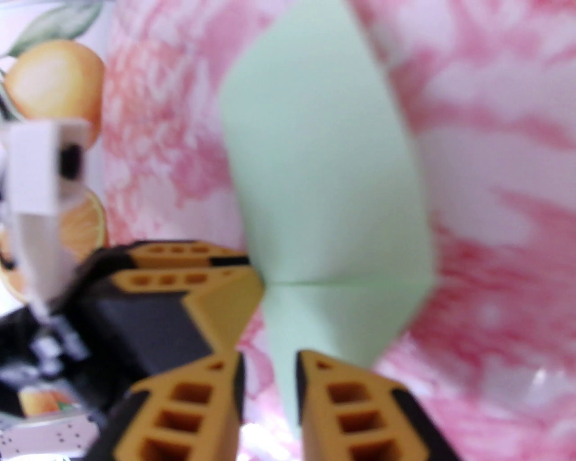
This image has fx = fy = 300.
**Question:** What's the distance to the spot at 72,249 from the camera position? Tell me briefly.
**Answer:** I'd say 529 millimeters.

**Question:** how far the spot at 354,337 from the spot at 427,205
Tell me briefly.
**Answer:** My estimate is 60 millimeters.

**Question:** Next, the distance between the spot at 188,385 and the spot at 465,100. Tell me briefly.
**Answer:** Roughly 111 millimeters in a straight line.

